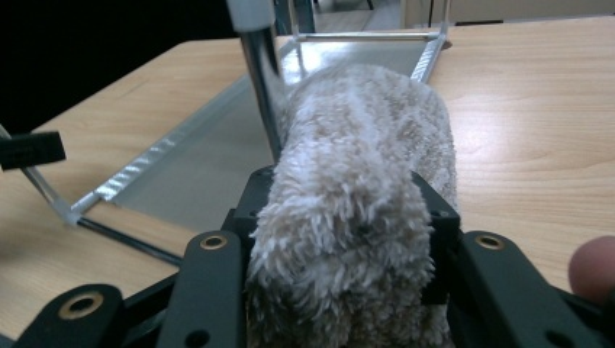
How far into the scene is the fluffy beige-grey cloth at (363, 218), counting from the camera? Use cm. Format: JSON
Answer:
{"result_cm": 7.0}
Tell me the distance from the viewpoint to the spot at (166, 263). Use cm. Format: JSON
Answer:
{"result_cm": 24.0}
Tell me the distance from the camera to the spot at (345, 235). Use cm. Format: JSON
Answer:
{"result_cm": 6.9}
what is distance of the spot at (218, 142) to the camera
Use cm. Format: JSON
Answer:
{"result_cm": 36.1}
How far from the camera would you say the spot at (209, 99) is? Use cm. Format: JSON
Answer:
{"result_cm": 45.8}
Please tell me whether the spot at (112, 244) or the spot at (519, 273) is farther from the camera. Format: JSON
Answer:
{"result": "spot at (112, 244)"}
